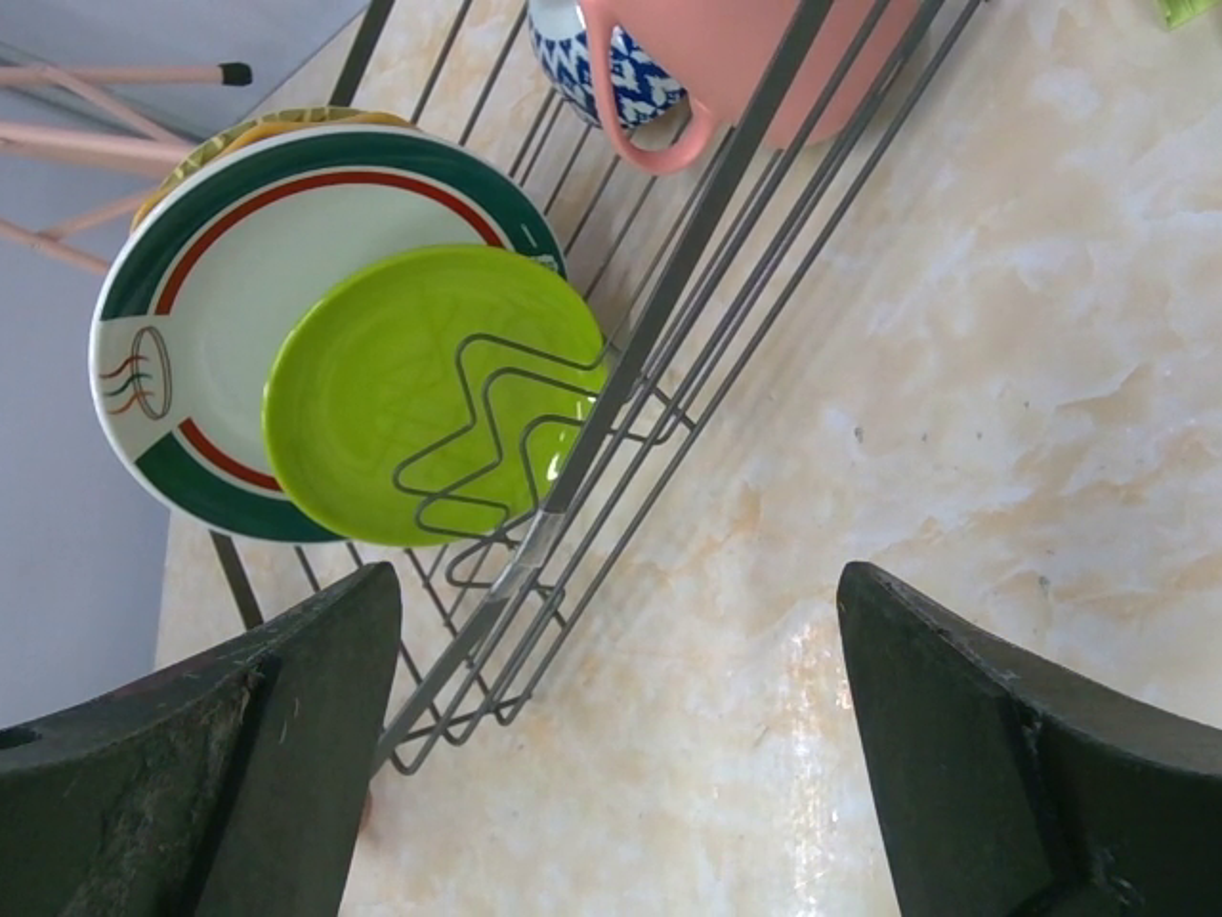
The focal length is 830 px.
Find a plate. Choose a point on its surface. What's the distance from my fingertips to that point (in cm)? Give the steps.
Where the fingertips would meet: pixel (619, 578), depth: about 14.9 cm
Plate: pixel (329, 199), depth: about 31.8 cm
Ahead = object depth - fingertip depth = 31.8 - 14.9 = 16.9 cm
Right of the fingertips: about -11.7 cm
Down from the fingertips: about -12.3 cm
Total distance = sqrt(ahead^2 + right^2 + down^2) = sqrt(16.9^2 + (-11.7)^2 + (-12.3)^2) = 24.0 cm
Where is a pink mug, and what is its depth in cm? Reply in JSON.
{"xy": [711, 39], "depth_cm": 26.2}
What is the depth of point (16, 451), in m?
0.750
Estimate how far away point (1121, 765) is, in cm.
6.4
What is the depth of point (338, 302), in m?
0.312
